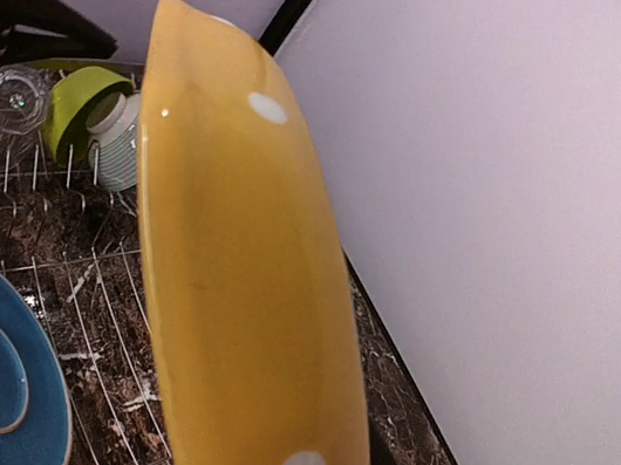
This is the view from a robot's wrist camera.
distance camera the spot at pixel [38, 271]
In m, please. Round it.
Around 0.32 metres.
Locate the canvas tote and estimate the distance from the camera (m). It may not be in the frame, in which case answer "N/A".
N/A
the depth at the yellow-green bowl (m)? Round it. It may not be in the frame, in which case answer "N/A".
Around 0.30 metres.
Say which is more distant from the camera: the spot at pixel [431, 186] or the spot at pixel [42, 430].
The spot at pixel [431, 186].
